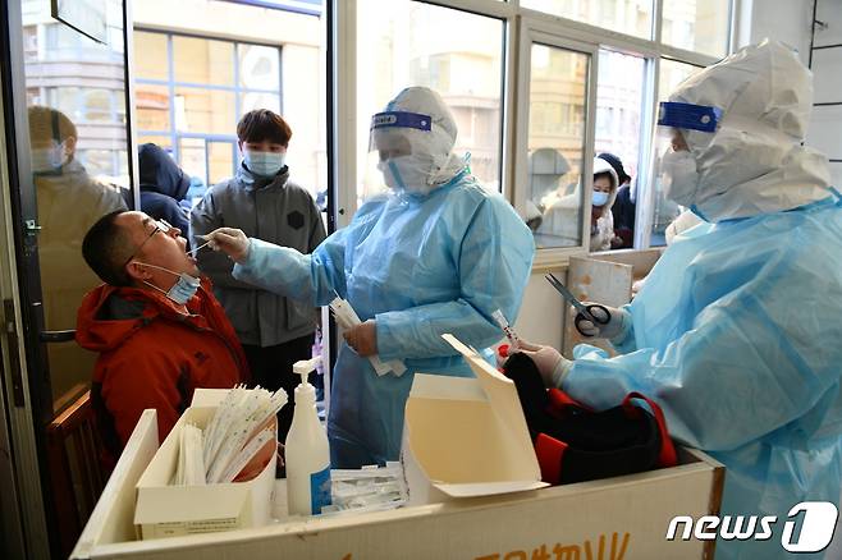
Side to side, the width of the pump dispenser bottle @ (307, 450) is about 0.07 m.
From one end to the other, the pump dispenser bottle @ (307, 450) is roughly 0.24 m.
